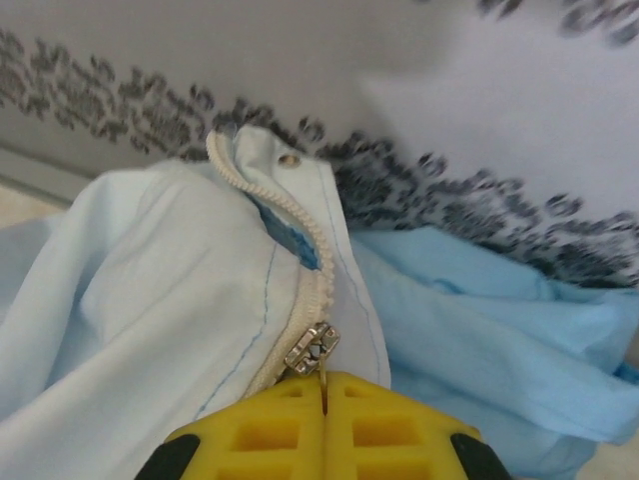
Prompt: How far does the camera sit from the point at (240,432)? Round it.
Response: roughly 7 cm

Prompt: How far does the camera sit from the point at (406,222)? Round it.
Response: roughly 22 cm

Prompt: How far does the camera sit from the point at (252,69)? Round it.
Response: roughly 17 cm

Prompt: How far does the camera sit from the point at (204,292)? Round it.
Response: roughly 11 cm

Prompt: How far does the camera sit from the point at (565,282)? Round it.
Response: roughly 21 cm

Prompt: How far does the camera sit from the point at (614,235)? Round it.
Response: roughly 17 cm

